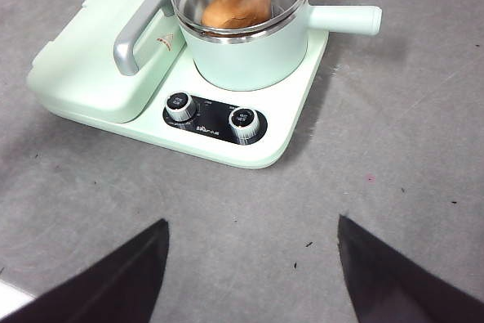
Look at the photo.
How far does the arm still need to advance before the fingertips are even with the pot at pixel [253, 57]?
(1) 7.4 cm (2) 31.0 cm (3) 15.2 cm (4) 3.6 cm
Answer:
(2) 31.0 cm
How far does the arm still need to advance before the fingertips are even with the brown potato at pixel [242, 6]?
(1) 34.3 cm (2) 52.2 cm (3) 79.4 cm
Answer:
(1) 34.3 cm
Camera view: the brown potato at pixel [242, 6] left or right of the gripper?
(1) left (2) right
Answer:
(1) left
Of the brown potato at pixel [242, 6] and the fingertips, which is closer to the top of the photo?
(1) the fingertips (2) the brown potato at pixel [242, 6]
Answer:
(2) the brown potato at pixel [242, 6]
